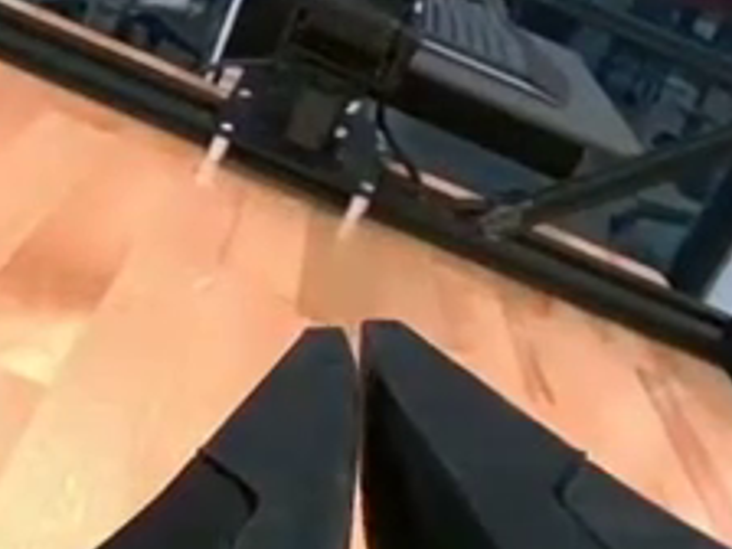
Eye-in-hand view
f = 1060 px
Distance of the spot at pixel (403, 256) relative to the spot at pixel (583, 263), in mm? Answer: Close to 171mm.
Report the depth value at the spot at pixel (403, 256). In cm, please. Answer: It's about 73.2cm away.
